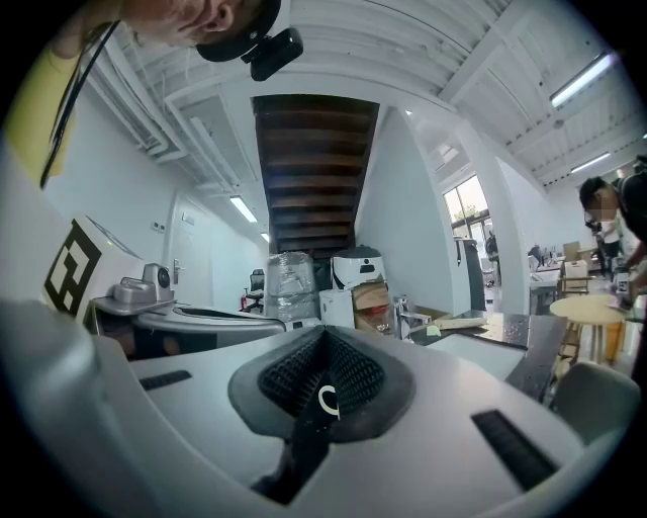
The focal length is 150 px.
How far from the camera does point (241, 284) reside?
12.168ft

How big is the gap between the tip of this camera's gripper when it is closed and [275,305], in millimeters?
1521

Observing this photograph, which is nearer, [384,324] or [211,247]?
[384,324]

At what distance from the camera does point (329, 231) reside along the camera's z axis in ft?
8.27

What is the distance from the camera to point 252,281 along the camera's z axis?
421.8 centimetres

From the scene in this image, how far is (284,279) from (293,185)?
115.4 cm

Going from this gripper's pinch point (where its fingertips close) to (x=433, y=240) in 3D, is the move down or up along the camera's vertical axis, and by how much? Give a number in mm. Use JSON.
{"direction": "up", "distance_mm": 169}

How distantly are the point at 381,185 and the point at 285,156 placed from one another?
3.844 feet

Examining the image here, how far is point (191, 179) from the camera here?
1808 mm

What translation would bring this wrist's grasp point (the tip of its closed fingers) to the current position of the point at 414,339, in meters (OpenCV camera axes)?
(0.347, 0.266, 0.384)

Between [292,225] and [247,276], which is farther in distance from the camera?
[247,276]

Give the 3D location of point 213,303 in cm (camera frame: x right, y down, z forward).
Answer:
(-210.1, 88.8, 242.9)

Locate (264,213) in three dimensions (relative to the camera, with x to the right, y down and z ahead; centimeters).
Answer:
(-150.2, -102.4, 352.5)

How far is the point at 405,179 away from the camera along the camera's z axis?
1222 millimetres

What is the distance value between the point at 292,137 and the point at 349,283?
1.64 m

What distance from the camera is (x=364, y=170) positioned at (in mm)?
1737

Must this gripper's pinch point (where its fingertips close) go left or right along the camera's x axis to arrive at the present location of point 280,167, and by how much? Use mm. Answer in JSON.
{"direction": "left", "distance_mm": 523}

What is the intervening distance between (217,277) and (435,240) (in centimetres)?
345.2

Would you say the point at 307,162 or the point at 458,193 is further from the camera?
the point at 458,193

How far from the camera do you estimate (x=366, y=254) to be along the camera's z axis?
1.56 metres

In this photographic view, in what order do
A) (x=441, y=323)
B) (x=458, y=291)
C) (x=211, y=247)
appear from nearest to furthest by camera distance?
(x=441, y=323), (x=458, y=291), (x=211, y=247)

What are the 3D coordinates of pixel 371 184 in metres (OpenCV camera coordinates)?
(0.605, -0.940, 1.867)

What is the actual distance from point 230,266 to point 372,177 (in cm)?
341.1

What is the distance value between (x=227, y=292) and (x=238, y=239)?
141.4 centimetres

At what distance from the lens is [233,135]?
1.42 meters

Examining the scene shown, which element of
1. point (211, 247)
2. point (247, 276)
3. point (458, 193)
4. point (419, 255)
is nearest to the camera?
point (419, 255)

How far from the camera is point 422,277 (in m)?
1.14
